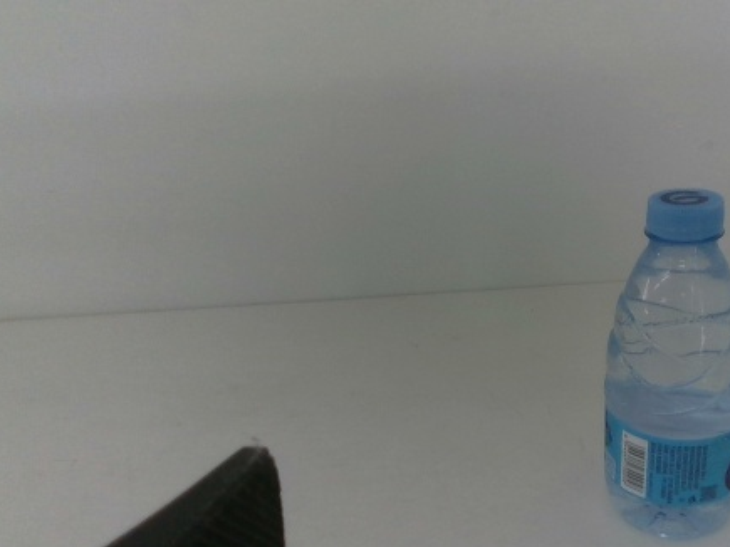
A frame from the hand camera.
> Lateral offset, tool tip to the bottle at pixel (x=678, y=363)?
8.4 centimetres right
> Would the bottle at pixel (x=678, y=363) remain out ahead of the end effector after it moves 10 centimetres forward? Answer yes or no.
Yes
